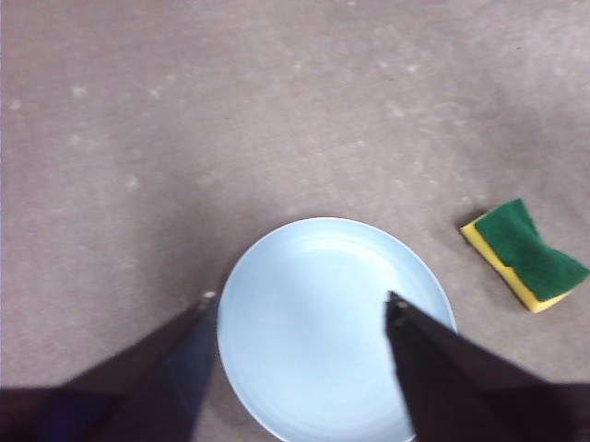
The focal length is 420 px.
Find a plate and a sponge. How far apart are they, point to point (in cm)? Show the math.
Plate: at (308, 363), depth ≈ 35.3 cm
Sponge: at (541, 273), depth ≈ 39.4 cm
Difference across the image ≈ 23.0 cm
Depth difference = 39.4 - 35.3 = 4.1 cm
Distance = sqrt(difference across the image^2 + depth difference^2) = sqrt(23.0^2 + 4.1^2) = 23.4 cm
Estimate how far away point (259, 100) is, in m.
0.51
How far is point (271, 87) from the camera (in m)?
0.52
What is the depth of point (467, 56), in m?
0.60
